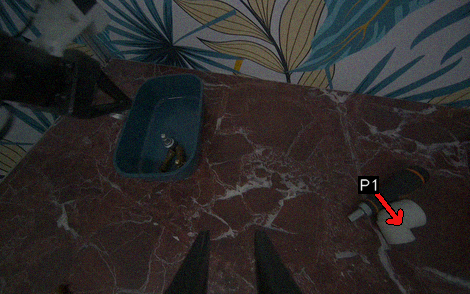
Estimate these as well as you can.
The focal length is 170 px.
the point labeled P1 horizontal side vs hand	right
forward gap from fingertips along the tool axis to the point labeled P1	4.5 inches
